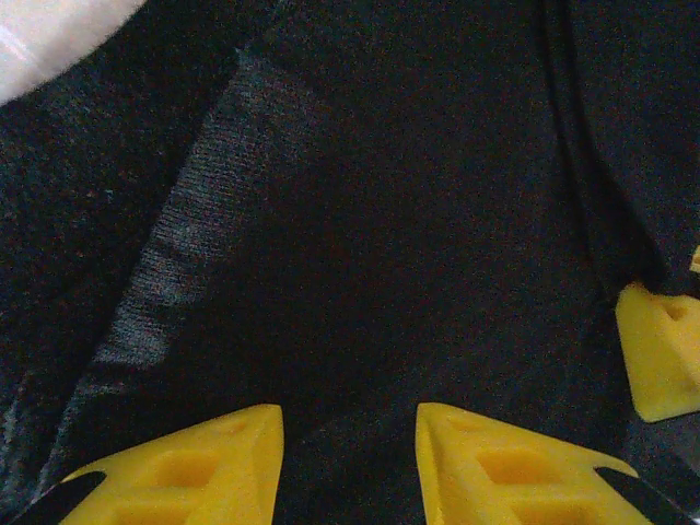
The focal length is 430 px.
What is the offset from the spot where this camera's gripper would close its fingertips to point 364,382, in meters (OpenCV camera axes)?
(0.004, -0.007, 0.011)

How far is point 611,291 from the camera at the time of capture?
0.14 metres

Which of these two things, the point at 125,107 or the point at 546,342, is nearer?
the point at 125,107

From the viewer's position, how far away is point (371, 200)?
3.76 inches

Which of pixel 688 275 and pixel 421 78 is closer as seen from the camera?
pixel 421 78

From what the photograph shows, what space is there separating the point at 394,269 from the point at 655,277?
3.43 inches

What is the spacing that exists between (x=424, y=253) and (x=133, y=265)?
0.212 feet

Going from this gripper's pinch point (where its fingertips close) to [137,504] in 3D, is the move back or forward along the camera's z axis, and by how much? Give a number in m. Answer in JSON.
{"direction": "back", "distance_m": 0.035}

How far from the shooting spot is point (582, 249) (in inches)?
5.25

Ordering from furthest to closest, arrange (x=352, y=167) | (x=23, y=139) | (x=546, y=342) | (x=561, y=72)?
(x=546, y=342)
(x=561, y=72)
(x=352, y=167)
(x=23, y=139)

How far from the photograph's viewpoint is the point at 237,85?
0.08 m

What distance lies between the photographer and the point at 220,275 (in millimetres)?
81

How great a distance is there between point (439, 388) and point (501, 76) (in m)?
0.08

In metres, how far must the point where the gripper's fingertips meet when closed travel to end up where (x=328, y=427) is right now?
0.01

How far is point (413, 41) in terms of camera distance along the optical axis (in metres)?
0.09

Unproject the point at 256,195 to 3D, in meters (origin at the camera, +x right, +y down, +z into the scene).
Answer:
(-0.017, -0.013, 0.082)

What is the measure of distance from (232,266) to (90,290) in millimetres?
24

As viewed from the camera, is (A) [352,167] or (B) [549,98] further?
(B) [549,98]

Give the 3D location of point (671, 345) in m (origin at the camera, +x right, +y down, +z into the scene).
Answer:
(0.089, 0.022, 0.115)

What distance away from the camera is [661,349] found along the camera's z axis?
4.66 inches

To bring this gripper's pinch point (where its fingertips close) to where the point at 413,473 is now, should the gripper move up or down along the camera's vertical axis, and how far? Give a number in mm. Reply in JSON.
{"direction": "down", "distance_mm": 23}

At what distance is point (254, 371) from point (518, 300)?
0.08 meters

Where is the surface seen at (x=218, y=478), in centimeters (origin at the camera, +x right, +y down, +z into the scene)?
(-1.8, 3.1, 6.2)

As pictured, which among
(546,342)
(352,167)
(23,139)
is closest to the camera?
(23,139)

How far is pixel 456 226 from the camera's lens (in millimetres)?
109

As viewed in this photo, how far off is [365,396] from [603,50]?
116 millimetres

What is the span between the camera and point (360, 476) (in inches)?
4.36
